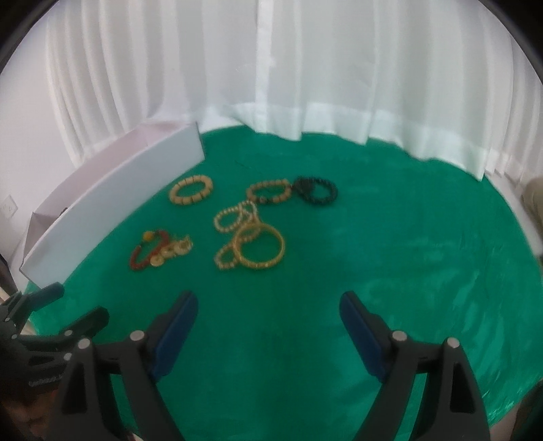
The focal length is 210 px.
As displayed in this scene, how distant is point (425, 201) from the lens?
30.3 centimetres

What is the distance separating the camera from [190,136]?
1.320 ft

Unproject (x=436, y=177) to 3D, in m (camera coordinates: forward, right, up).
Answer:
(0.350, 0.386, 0.129)

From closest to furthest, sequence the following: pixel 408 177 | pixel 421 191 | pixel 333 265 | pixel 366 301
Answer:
pixel 366 301
pixel 333 265
pixel 421 191
pixel 408 177

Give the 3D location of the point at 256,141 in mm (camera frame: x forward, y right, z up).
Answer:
(507, -32, 240)

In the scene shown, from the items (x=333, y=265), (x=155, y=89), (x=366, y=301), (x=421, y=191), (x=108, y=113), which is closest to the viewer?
(x=366, y=301)

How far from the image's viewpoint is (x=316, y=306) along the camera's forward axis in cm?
21.0

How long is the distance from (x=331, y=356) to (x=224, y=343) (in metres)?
0.108

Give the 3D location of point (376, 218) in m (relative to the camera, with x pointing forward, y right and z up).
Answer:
(0.287, 0.165, 0.023)

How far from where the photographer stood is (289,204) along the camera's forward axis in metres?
0.326

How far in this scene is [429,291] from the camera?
0.196 m

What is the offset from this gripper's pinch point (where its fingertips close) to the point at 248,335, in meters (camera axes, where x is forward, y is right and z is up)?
(0.066, -0.021, -0.068)

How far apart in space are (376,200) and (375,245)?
10.2 cm

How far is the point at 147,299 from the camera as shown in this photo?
0.229 meters

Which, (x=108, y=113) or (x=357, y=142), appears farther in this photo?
(x=108, y=113)

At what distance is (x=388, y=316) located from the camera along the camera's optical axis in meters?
0.188

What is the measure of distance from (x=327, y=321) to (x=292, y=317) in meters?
0.038

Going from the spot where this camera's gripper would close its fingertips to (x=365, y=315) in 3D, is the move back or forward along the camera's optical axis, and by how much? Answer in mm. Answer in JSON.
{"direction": "back", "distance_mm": 46}

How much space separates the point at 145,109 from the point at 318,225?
2.360 feet

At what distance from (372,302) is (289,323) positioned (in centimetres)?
9.5

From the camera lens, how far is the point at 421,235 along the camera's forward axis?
0.835 feet

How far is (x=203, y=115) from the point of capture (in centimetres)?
56.4

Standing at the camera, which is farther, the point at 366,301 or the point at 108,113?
the point at 108,113

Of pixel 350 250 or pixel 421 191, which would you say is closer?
pixel 350 250

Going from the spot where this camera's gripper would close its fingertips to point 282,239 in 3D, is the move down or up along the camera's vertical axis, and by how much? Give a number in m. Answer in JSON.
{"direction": "up", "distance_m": 0.029}

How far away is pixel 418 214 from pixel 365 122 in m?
0.285

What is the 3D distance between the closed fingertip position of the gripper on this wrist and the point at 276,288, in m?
0.104
